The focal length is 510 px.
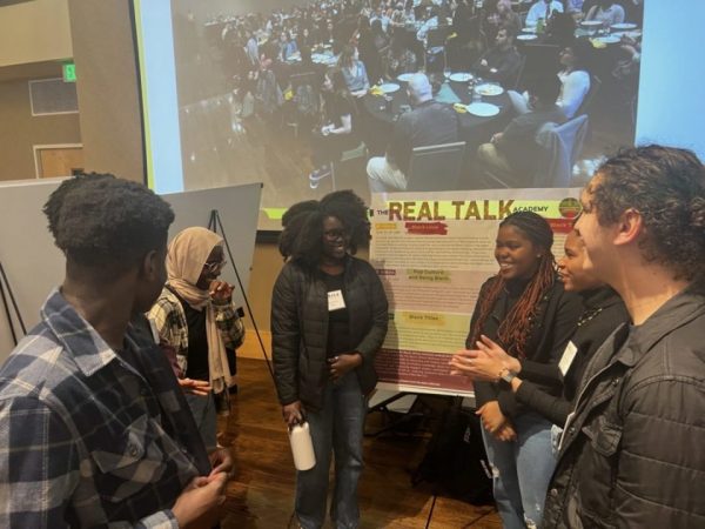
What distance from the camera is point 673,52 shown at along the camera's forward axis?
2.54 meters

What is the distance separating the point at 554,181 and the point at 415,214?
1.05 m

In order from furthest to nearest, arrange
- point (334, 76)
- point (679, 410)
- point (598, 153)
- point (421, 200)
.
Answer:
point (334, 76)
point (598, 153)
point (421, 200)
point (679, 410)

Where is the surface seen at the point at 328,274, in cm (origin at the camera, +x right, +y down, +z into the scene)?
(-10, 4, 201)

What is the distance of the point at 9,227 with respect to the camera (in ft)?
6.42

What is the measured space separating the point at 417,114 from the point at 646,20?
1.26m

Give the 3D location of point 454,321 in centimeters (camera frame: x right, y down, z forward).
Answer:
(46, 26, 231)

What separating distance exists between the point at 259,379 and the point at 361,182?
65.3 inches

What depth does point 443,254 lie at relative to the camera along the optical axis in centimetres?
230

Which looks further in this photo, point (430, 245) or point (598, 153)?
point (598, 153)

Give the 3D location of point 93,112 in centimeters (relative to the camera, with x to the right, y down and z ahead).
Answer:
(-208, -122, 405)

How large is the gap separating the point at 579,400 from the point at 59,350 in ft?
2.99

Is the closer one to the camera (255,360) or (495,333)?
(495,333)

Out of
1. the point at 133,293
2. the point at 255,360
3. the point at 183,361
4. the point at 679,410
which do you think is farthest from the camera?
the point at 255,360

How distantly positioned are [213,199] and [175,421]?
1674 millimetres

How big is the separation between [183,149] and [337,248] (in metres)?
2.39

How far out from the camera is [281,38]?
3434mm

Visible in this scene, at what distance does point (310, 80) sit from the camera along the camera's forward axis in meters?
3.39

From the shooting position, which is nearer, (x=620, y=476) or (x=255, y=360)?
(x=620, y=476)

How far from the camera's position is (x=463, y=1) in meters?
2.91

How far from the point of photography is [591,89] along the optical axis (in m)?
2.72

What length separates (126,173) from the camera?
13.3 ft

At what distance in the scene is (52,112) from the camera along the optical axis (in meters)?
5.44
